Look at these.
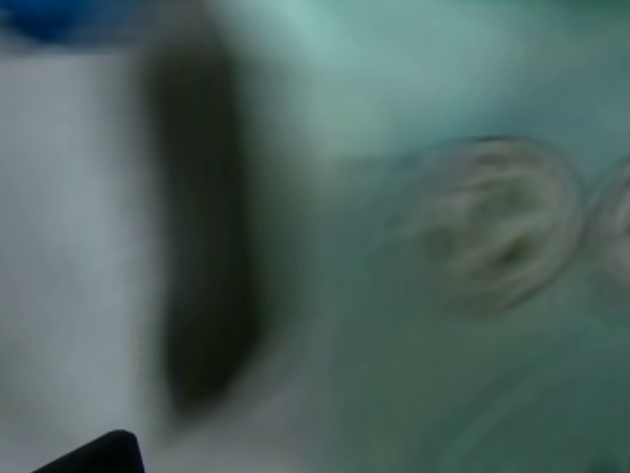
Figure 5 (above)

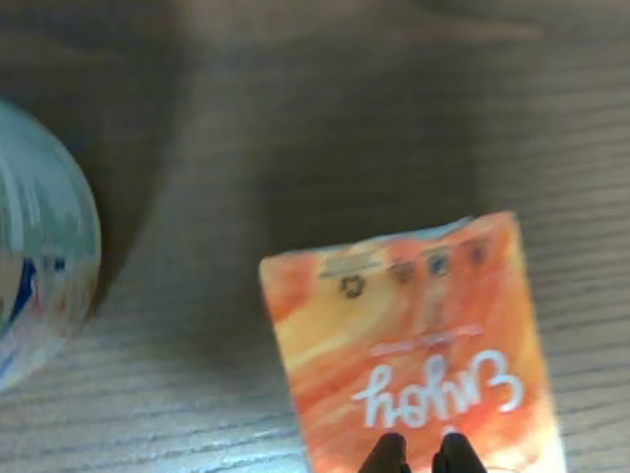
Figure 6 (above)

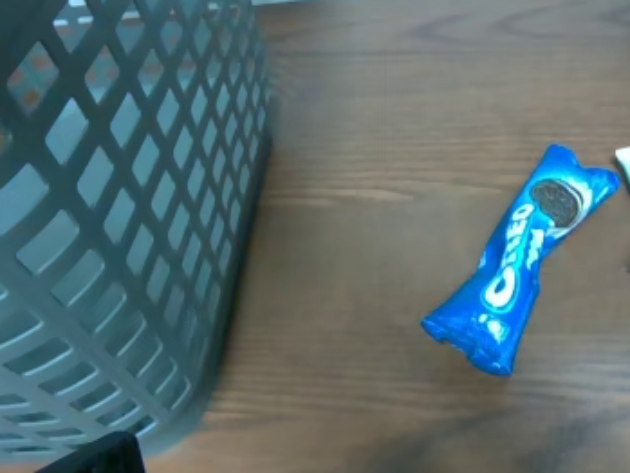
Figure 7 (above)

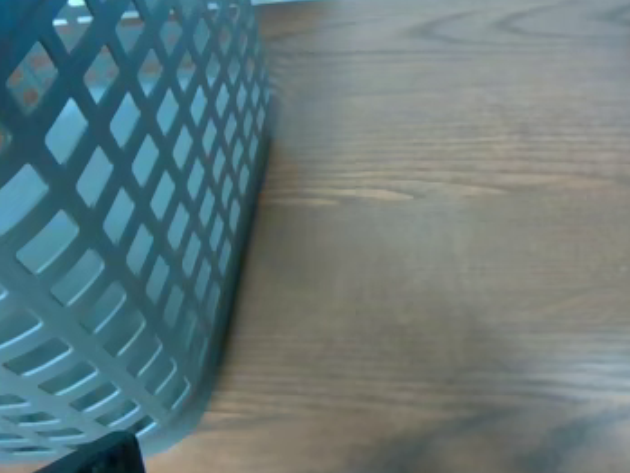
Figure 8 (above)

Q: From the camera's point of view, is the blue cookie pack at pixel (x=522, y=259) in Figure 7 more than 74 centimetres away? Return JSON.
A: {"estimate": false}
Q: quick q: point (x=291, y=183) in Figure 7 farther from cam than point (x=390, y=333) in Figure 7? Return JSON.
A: {"estimate": true}
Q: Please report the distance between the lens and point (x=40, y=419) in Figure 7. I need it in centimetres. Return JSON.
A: {"estimate_cm": 31.6}
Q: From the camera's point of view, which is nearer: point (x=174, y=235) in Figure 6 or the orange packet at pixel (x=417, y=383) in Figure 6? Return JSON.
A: {"estimate": "orange packet at pixel (x=417, y=383) in Figure 6"}
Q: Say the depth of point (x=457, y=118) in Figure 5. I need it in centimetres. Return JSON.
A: {"estimate_cm": 10.8}
